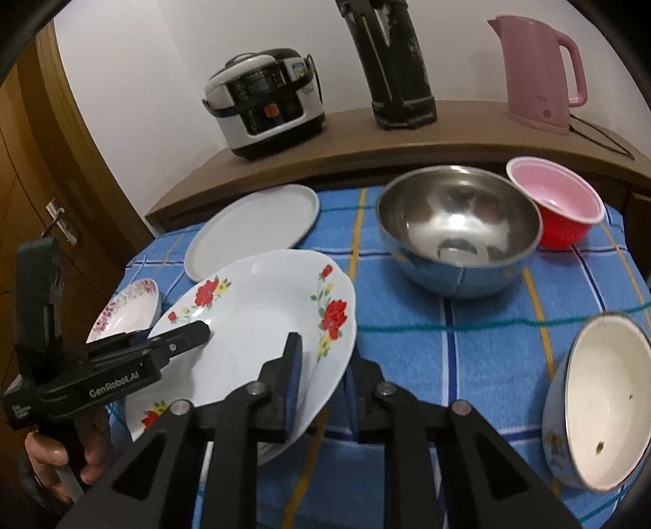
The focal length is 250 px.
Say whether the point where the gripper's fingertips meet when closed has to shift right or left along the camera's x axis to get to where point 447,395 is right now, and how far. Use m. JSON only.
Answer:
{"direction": "right", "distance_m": 0.078}

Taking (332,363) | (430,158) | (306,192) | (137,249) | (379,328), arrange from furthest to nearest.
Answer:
1. (137,249)
2. (306,192)
3. (430,158)
4. (379,328)
5. (332,363)

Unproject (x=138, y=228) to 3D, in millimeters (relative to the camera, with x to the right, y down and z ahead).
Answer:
(-433, -121, 482)

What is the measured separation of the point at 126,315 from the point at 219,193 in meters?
0.262

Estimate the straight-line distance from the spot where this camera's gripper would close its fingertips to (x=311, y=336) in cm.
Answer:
0.9

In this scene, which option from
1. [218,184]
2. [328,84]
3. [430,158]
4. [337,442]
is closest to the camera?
[337,442]

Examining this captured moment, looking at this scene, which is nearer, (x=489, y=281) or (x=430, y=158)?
(x=489, y=281)

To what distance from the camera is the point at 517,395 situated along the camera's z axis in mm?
103

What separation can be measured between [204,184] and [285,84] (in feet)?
0.840

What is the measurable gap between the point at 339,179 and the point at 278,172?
0.311 feet

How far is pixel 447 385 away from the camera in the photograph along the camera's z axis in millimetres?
129

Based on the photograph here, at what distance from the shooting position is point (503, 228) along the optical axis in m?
0.160

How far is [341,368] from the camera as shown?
93 millimetres

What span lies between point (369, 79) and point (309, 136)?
6.57 inches

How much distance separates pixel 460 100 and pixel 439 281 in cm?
65.4

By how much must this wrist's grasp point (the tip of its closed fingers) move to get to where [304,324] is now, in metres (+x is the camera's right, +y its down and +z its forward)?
(-0.009, -0.010, 0.017)

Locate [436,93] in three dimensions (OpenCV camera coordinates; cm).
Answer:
(31.8, -49.5, 47.2)

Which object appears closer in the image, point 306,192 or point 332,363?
point 332,363

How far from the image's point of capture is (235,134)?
39.0cm

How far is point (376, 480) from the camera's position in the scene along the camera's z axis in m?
0.103

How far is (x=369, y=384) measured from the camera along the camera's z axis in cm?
8.2

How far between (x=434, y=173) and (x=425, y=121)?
0.221 m

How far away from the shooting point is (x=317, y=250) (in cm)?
25.1

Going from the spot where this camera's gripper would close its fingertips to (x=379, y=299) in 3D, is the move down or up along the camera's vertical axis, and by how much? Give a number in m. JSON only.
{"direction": "up", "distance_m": 0.020}

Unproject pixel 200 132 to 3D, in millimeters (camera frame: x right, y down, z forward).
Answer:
(-381, -475, 646)

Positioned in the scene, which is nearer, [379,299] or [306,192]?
[379,299]

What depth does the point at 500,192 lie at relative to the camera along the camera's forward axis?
15.8 cm
